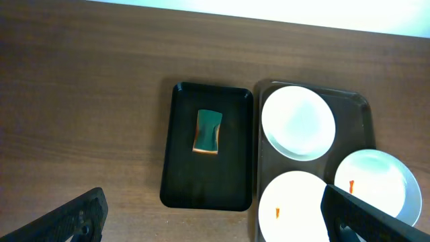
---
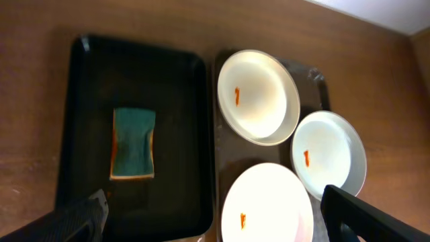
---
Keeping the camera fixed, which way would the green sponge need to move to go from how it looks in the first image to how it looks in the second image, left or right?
left
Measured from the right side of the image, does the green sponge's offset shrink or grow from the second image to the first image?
shrink
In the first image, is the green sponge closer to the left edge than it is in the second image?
no
